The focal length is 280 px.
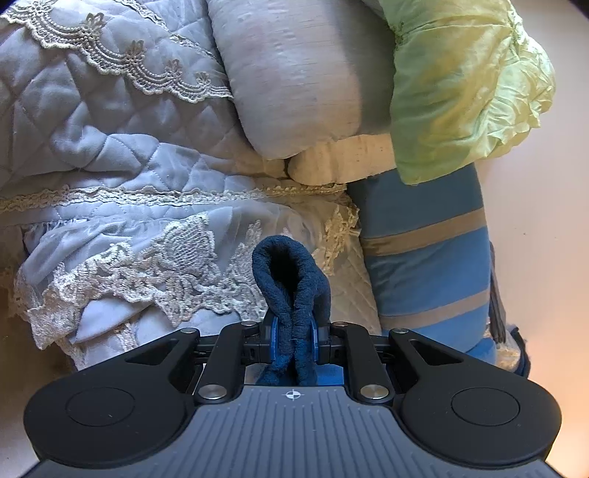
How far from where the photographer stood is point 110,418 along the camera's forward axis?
1.67 inches

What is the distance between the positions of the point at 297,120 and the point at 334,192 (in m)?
0.297

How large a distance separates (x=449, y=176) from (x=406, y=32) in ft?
1.491

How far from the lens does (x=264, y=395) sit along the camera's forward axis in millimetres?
60

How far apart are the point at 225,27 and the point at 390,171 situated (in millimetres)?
421

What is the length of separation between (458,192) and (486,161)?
47.1cm

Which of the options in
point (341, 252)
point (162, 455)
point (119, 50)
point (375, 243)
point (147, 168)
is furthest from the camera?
point (375, 243)

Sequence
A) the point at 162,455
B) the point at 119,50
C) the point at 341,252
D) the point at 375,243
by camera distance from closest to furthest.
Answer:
the point at 162,455 → the point at 119,50 → the point at 341,252 → the point at 375,243

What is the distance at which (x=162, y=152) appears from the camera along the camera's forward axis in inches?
8.36

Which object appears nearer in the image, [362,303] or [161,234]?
[161,234]

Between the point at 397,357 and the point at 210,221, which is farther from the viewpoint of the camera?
the point at 210,221

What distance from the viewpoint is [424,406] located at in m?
0.051

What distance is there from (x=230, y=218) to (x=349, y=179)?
294 millimetres

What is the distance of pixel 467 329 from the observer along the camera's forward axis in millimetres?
611

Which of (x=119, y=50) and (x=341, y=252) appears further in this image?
(x=341, y=252)

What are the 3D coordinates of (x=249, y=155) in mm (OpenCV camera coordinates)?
(-55, -120, 340)

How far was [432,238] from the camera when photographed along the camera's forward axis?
22.12 inches

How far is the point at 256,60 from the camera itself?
9.05 inches

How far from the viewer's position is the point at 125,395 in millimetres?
51

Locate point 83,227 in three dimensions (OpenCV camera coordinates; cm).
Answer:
(-15.2, -1.5, 15.7)

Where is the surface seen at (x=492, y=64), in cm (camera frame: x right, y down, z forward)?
(18.8, -17.1, 15.9)

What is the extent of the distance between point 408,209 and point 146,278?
530 millimetres

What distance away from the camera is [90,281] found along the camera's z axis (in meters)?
0.145
